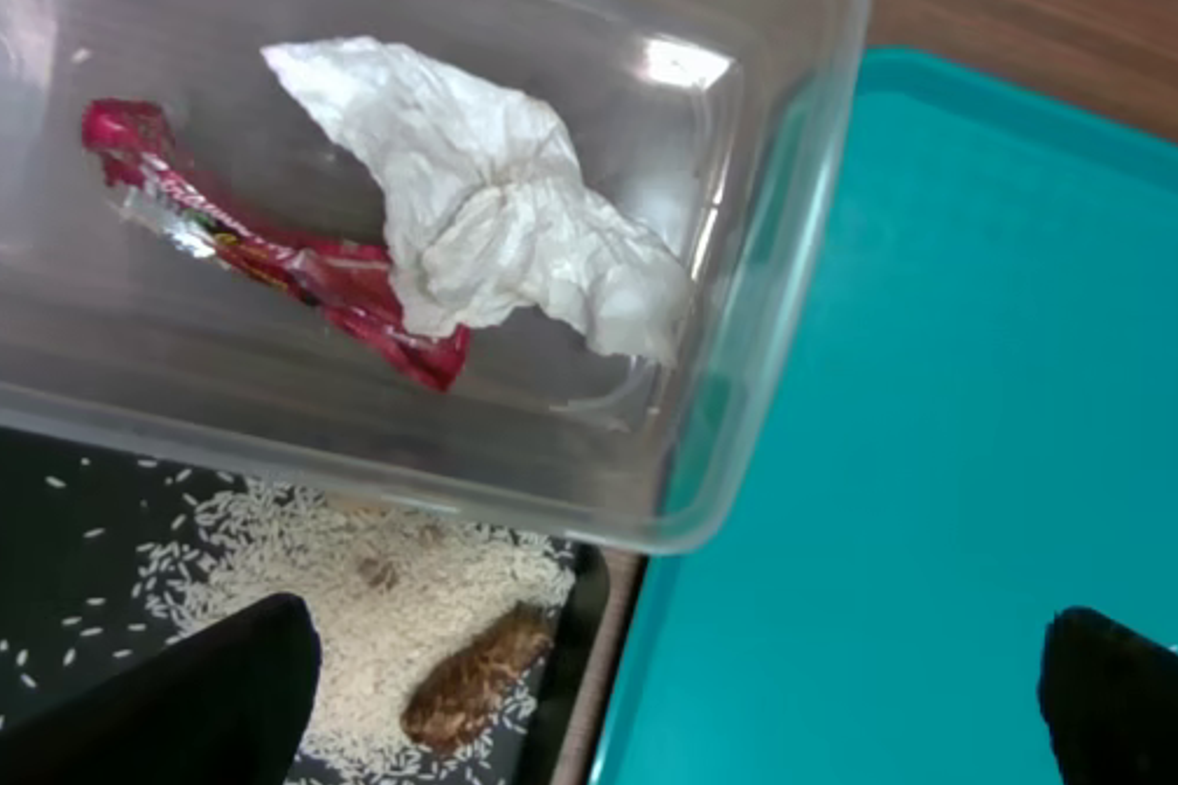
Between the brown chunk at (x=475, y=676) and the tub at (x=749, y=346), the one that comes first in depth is the tub.
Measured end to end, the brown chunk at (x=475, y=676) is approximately 7.3 cm.
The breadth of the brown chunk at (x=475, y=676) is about 2.7 cm.
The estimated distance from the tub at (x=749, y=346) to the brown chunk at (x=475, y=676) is 18.3 cm.
